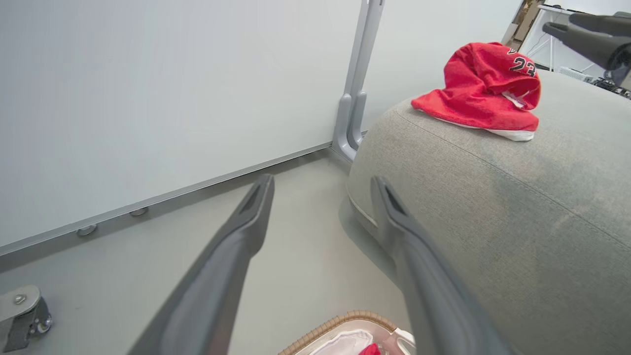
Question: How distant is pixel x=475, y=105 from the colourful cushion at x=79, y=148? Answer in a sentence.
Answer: The camera can't see the colourful cushion from here.

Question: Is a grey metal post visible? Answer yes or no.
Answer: Yes

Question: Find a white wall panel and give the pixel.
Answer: x=148, y=98

